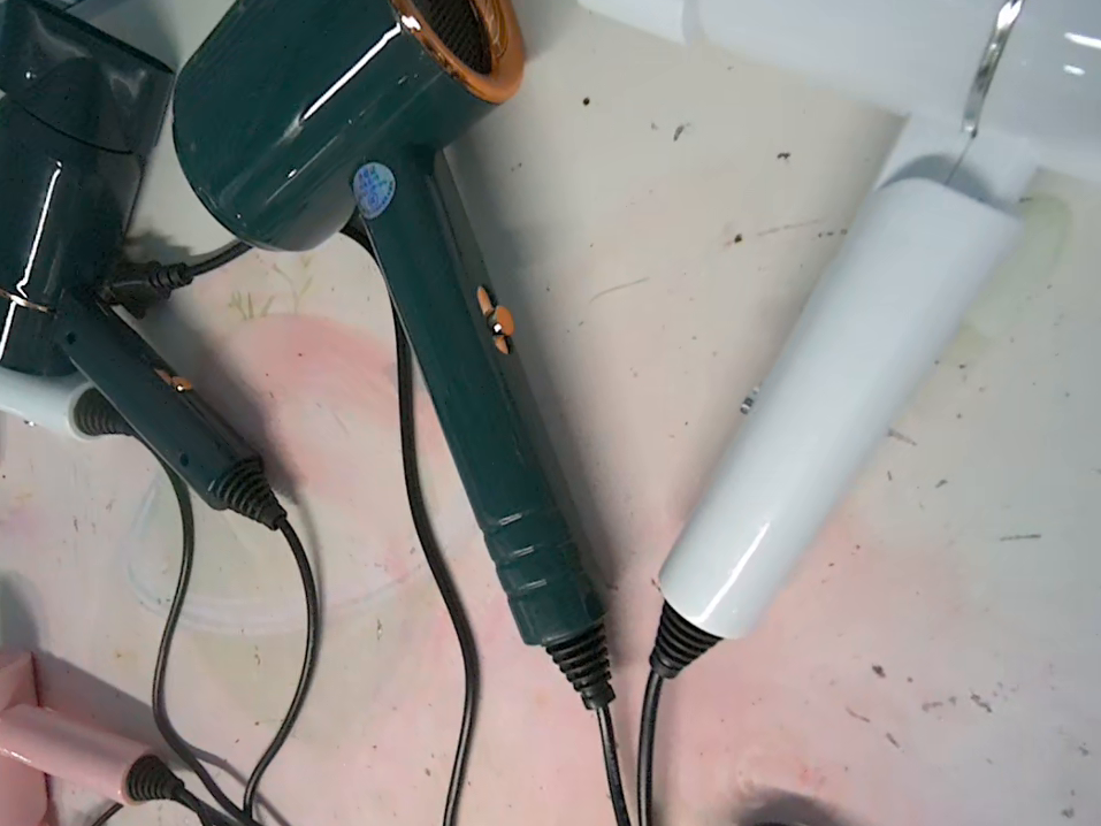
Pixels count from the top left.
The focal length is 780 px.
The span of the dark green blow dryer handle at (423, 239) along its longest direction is 16.2 centimetres.
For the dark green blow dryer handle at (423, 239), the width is 3.1 centimetres.
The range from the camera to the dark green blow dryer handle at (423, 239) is 25.8 centimetres.
